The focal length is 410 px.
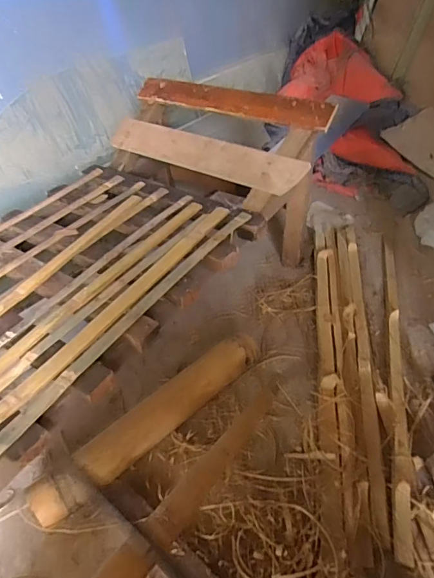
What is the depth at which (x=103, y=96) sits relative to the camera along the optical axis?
1460 millimetres

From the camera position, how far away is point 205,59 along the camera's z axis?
1.728 m

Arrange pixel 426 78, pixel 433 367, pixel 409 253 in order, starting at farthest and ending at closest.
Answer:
1. pixel 426 78
2. pixel 409 253
3. pixel 433 367

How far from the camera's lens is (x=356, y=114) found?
2.056 metres

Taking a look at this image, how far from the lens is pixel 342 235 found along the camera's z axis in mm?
1445

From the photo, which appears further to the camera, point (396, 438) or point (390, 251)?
point (390, 251)

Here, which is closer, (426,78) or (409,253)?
(409,253)

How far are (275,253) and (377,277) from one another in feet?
1.099

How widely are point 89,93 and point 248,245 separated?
2.503ft

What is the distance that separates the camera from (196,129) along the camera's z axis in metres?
1.834

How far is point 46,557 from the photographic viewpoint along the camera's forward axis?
0.793 meters

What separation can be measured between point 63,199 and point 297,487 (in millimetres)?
945

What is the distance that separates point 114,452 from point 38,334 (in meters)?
0.288

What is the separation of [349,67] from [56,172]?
1520 mm

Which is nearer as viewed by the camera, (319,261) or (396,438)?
(396,438)

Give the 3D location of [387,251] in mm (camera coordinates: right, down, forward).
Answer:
(573, -125, 1389)

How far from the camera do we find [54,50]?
131.9 cm

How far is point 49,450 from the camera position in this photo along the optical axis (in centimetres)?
93.9

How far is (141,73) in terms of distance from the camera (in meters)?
1.565

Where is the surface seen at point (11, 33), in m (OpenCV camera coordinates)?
(-0.609, -0.760, 1.225)

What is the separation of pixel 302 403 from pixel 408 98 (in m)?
1.795

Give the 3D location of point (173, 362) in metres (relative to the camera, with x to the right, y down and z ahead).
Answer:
(-0.119, 0.200, 1.127)

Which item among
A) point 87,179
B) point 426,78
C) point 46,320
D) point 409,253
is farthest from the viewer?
point 426,78
